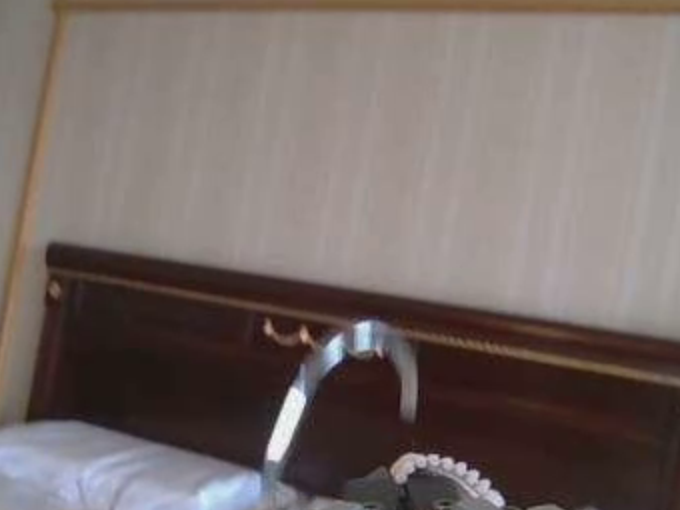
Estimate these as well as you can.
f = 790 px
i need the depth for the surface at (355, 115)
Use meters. Around 2.172 m.
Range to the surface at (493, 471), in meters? Around 1.847 m.
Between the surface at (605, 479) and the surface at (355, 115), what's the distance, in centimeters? Around 113.2 cm.
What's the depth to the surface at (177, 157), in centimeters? Around 239.4 cm.
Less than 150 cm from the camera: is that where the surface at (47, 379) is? No.
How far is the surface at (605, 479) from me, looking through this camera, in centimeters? Around 173.6 cm.
